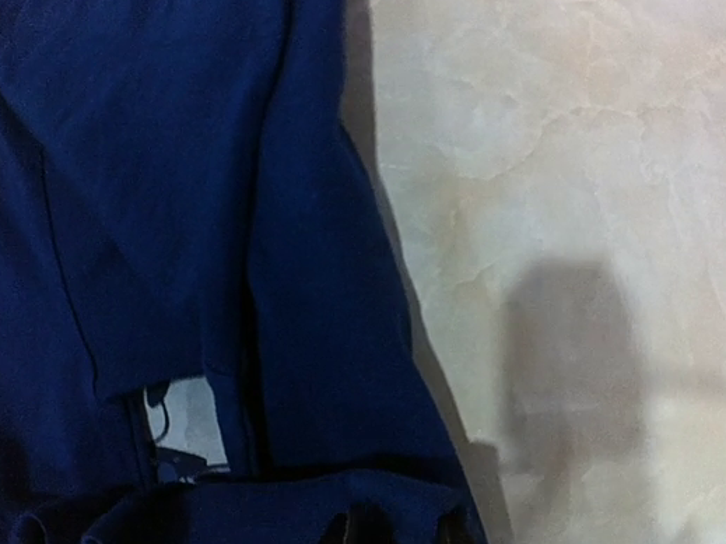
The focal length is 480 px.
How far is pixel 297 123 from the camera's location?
0.13 meters

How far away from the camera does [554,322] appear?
131 millimetres

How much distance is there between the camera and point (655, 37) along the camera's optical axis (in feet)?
0.43

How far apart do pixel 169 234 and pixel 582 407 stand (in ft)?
0.43

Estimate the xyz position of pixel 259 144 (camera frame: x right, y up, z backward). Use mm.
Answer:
(-29, 36, -130)

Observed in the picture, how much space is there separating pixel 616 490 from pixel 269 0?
187 millimetres

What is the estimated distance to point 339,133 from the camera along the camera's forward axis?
0.13m

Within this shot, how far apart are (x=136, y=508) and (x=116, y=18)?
18.4 centimetres

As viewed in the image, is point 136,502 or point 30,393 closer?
point 136,502

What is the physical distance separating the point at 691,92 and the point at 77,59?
0.23 metres

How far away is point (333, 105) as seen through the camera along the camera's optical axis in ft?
0.42

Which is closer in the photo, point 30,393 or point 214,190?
point 214,190

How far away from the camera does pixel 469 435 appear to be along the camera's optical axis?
0.436ft

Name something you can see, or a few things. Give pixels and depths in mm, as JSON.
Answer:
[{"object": "T-shirt", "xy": [150, 206], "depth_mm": 132}]

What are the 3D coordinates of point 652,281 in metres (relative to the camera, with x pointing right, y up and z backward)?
(0.087, -0.002, -0.125)

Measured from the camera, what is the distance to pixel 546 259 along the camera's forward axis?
133 millimetres

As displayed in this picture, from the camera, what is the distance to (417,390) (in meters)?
0.12
